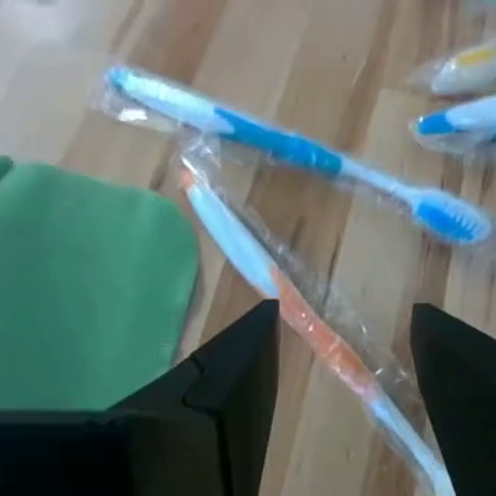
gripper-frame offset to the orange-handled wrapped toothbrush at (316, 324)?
0.5 cm left, 3.8 cm down and 7.3 cm forward.

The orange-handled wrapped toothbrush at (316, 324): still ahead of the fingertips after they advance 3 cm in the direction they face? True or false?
True.

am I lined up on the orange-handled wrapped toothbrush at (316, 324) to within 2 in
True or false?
True.

